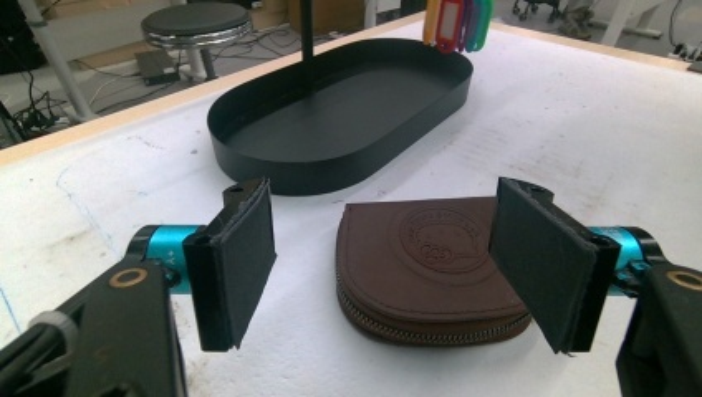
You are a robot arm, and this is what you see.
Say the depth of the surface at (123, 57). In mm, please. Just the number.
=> 2030
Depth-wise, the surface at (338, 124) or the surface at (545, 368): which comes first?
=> surface at (545, 368)
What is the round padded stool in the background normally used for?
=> Sitting on
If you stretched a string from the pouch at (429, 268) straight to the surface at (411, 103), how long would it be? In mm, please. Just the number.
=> 237
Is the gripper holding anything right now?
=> No, its jaws are open and not gripping anything.
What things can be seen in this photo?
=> A brown zipped pouch, a black oval tray with an upright post, some colourful hanging tags, a round stool, cables on the floor and the gripper's two jaws are in view.
